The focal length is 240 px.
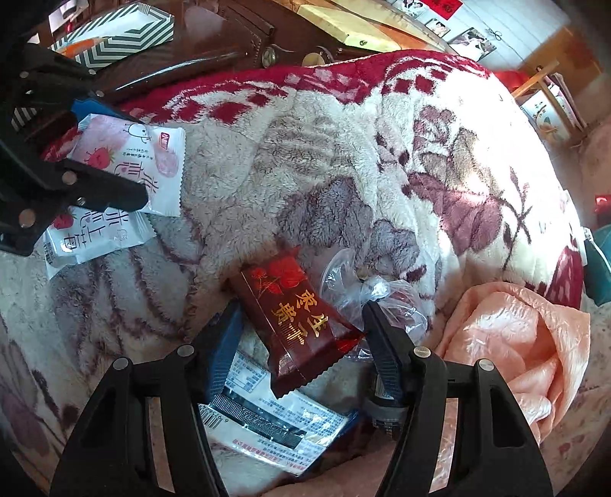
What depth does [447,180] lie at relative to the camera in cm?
21.9

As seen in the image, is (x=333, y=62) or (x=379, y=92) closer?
(x=379, y=92)

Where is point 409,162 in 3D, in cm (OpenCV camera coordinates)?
(12.0, -9.8, 23.2)

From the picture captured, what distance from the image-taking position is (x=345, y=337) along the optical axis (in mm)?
103

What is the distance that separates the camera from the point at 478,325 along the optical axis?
0.524 feet

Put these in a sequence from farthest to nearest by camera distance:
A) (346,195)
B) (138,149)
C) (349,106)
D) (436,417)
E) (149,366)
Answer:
(349,106)
(346,195)
(138,149)
(149,366)
(436,417)

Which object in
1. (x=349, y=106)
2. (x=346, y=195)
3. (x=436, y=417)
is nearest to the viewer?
(x=436, y=417)

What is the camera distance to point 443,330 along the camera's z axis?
0.634 feet

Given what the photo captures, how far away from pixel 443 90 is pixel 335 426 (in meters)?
0.354

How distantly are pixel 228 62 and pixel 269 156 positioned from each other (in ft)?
0.510

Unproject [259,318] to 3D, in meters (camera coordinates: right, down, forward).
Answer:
(-0.020, 0.031, 0.104)

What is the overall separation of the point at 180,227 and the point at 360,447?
20.9cm

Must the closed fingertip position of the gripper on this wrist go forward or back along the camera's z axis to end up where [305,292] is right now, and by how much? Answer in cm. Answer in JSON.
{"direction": "back", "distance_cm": 2.0}

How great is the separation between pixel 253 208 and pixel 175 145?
68mm

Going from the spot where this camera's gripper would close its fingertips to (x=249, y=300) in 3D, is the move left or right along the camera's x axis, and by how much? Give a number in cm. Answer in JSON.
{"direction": "left", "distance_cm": 2.6}

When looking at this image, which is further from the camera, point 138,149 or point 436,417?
point 138,149

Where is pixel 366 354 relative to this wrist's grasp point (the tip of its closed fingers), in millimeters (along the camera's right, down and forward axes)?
(43, 35, 17)

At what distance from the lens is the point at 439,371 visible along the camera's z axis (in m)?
0.062

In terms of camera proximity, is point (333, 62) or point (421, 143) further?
point (333, 62)

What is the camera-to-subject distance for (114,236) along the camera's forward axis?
0.098m

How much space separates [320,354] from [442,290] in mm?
173

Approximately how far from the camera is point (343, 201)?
0.169 m

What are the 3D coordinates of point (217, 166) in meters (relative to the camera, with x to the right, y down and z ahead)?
(-0.057, -0.056, 0.145)

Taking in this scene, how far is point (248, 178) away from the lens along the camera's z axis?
150 millimetres

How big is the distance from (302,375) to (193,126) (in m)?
0.180

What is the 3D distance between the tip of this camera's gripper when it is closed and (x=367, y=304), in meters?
0.038

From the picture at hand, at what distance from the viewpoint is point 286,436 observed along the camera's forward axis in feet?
0.340
